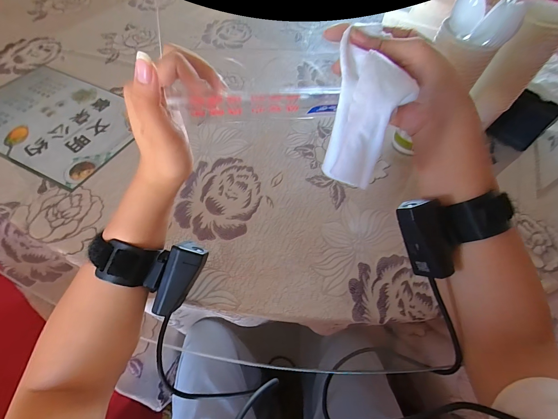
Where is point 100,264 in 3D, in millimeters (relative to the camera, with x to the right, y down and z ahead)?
(-152, 46, 239)

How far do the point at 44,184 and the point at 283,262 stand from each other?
355mm

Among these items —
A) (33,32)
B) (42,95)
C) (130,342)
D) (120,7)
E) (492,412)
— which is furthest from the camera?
(120,7)

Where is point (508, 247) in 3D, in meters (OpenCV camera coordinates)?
(0.193, 0.032, 0.237)

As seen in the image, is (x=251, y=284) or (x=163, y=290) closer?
(x=163, y=290)

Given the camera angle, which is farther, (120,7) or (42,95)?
(120,7)

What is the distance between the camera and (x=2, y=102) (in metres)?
0.485

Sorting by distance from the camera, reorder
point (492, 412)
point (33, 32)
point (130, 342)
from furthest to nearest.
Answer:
point (33, 32)
point (130, 342)
point (492, 412)

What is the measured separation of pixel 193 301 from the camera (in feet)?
1.029

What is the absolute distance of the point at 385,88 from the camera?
20.1 centimetres

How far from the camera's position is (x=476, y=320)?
25.3cm

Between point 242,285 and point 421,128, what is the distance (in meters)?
0.247

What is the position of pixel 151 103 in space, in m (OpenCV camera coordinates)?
(-0.083, -0.069, 0.184)

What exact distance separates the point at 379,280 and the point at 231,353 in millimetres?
367

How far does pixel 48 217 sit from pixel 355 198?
41.3cm

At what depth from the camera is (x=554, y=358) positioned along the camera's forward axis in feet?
0.752

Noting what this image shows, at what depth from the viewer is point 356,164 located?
0.216 meters

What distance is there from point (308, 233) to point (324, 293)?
0.261 ft

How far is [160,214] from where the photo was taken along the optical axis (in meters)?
0.256

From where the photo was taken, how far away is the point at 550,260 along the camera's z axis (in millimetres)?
366

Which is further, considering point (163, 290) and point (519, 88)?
point (519, 88)

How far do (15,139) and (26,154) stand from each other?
0.043m

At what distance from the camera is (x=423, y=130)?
0.257 meters
